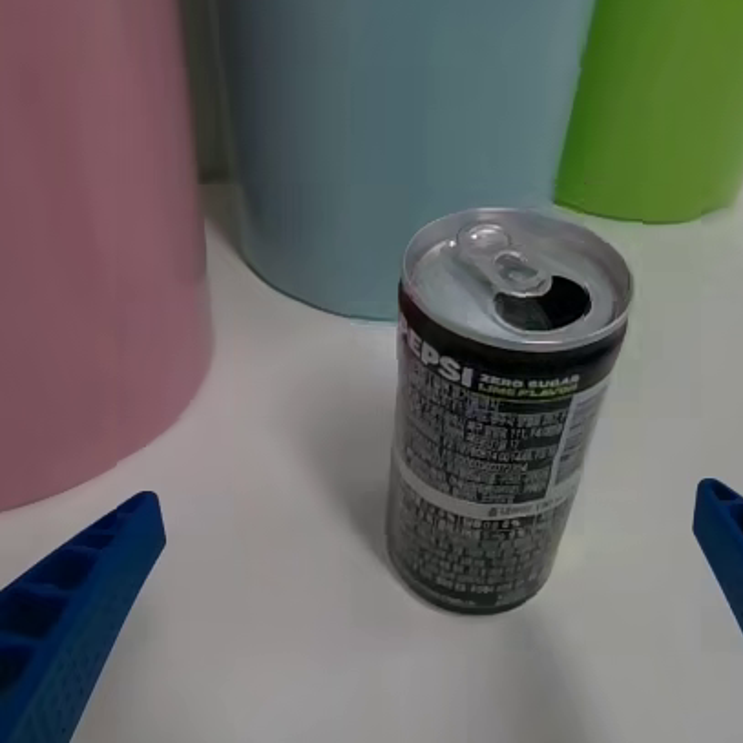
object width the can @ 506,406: 4.8 cm
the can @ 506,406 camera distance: 15.2 cm
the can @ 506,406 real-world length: 11.2 cm
